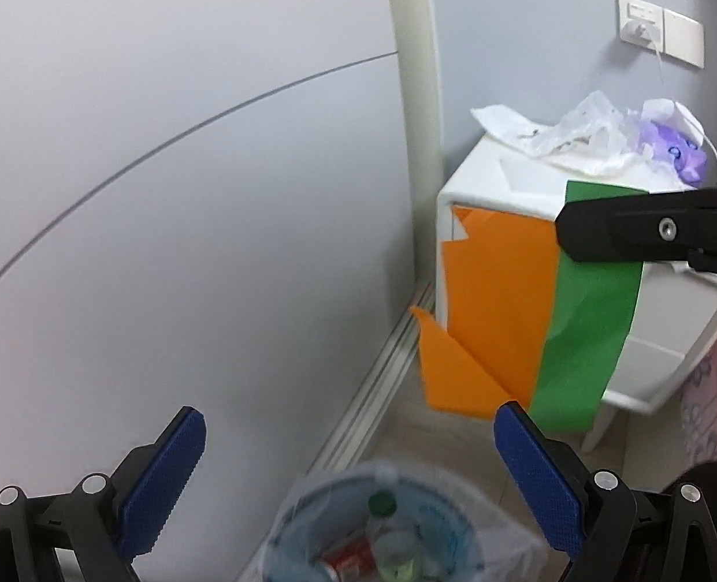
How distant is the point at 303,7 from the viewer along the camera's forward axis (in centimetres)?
31.6

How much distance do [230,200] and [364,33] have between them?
345 millimetres

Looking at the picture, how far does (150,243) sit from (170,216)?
0.028 meters

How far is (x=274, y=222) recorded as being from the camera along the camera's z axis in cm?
37.5

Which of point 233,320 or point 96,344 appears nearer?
point 96,344

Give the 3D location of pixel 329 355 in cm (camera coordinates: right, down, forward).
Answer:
(-4.5, 10.0, 54.7)

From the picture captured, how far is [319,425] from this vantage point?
57.0 cm

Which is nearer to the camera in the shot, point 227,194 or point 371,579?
point 227,194

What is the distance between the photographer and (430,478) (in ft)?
1.141

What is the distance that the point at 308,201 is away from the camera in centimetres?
42.2

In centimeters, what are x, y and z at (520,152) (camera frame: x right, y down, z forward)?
(22.6, -19.6, 43.5)

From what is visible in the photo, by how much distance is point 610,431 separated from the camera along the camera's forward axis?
62.2cm

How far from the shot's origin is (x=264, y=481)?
45.5 centimetres

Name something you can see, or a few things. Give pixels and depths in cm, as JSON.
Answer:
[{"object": "lined bin", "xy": [370, 563], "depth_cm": 39.3}, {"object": "bottle", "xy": [390, 540], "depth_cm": 38.0}]

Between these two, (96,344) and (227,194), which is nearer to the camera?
(96,344)

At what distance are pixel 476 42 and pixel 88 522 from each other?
738 millimetres

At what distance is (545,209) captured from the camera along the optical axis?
0.330 metres

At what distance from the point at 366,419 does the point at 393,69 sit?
25.56 inches
